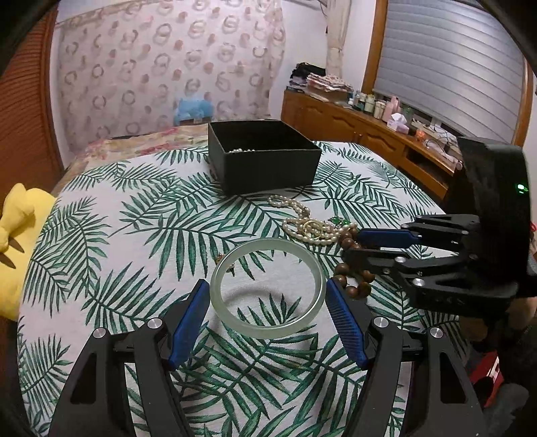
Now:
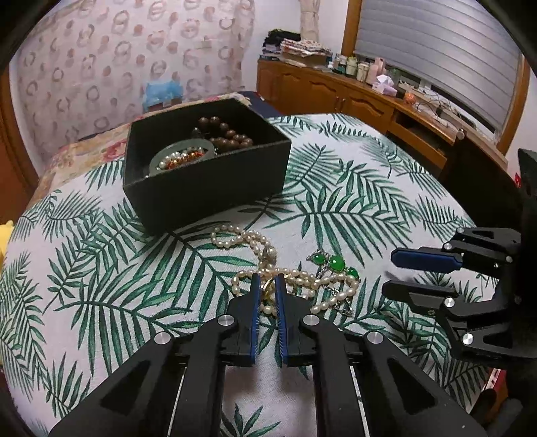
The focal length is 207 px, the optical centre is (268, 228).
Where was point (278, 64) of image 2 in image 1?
[303, 96]
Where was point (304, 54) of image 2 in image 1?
[327, 89]
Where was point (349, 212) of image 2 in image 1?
[356, 202]
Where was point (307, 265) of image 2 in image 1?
[328, 222]
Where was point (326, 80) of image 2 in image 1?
[346, 116]
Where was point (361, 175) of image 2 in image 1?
[366, 184]
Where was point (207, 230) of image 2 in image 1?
[265, 197]
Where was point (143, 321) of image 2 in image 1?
[218, 239]
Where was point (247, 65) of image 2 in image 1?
[274, 94]
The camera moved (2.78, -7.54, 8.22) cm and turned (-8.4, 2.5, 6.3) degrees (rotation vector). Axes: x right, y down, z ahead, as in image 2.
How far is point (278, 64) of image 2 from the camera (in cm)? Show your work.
In image 1: (303, 96)
Lens distortion: too large to triangulate
Estimated depth ≈ 143.1 cm
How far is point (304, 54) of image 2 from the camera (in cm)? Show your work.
In image 1: (327, 89)
Lens distortion: too large to triangulate
Estimated depth ≈ 115.0 cm
